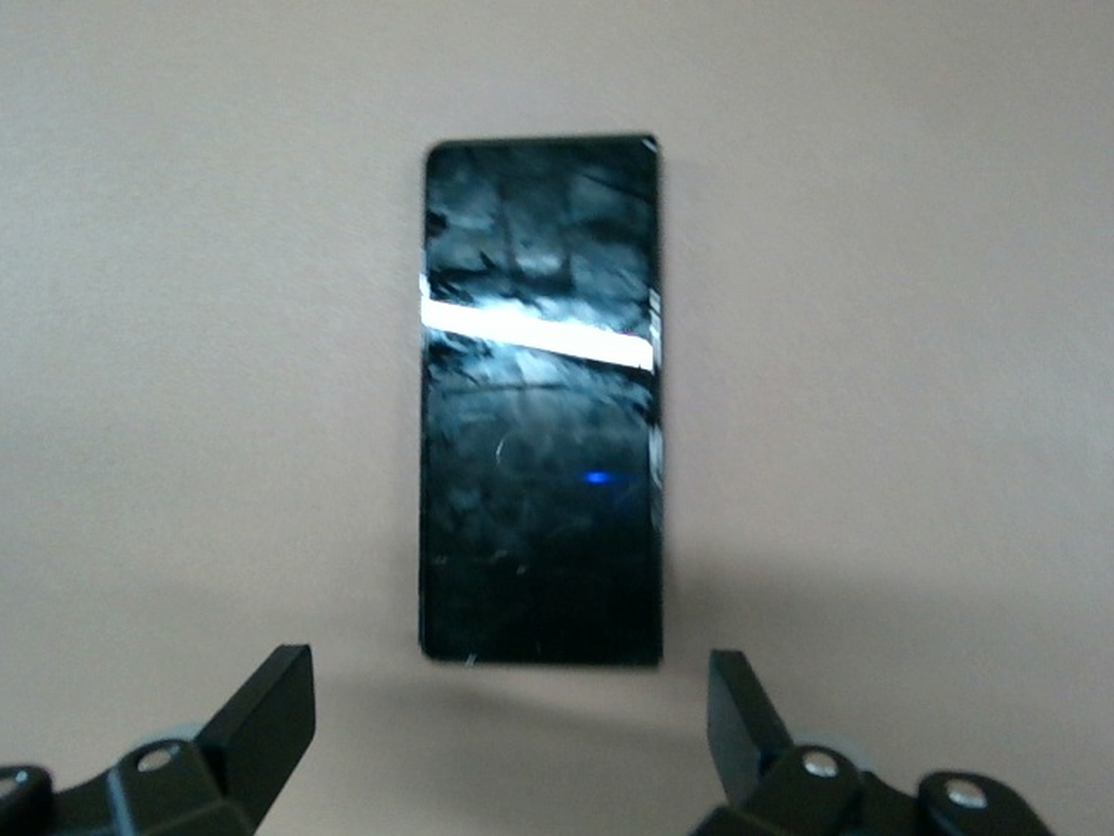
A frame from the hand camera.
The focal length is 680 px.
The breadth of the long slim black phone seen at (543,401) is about 7.2cm.
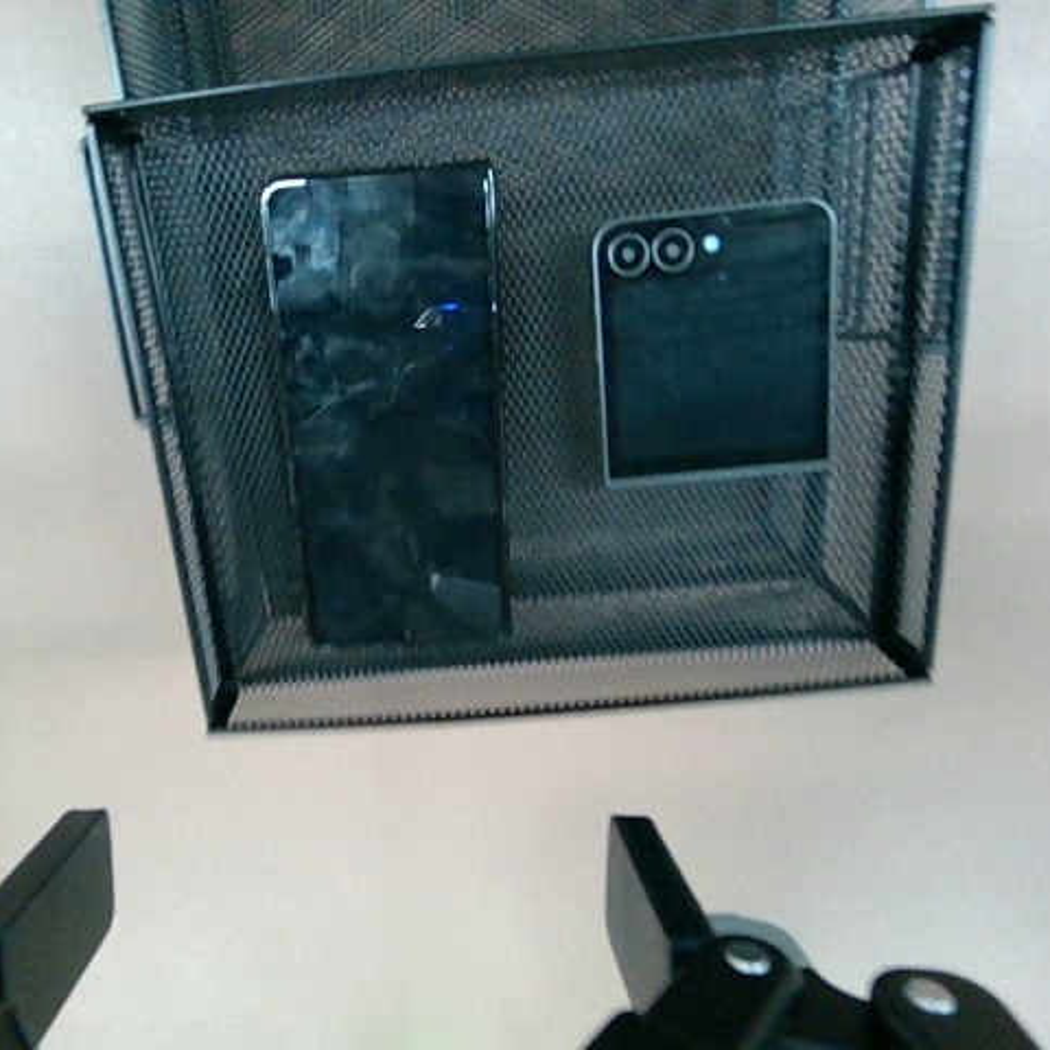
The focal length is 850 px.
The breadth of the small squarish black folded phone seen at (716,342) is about 7.0cm.
